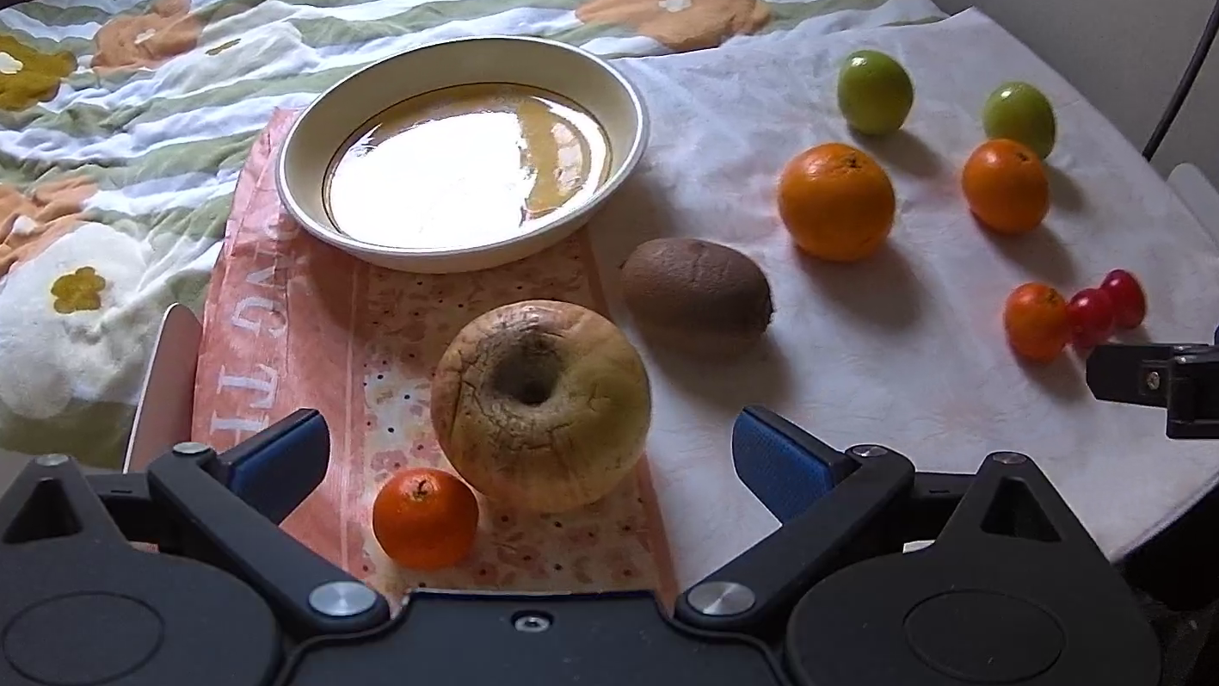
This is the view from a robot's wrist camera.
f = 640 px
From the camera's view, relative to the cream oval dish at (x=461, y=153), the brown kiwi is on the right.
the depth move for the cream oval dish at (x=461, y=153) to reach the brown kiwi, relative to the camera, is closer
The cream oval dish at (x=461, y=153) is the target; the vertical direction the brown kiwi needs to travel in the image is up.
Measured against the brown kiwi, the orange patterned cloth at (x=309, y=324) falls to the left in the image.
Vertical direction in the photo, the orange patterned cloth at (x=309, y=324) to the cream oval dish at (x=461, y=153): up.
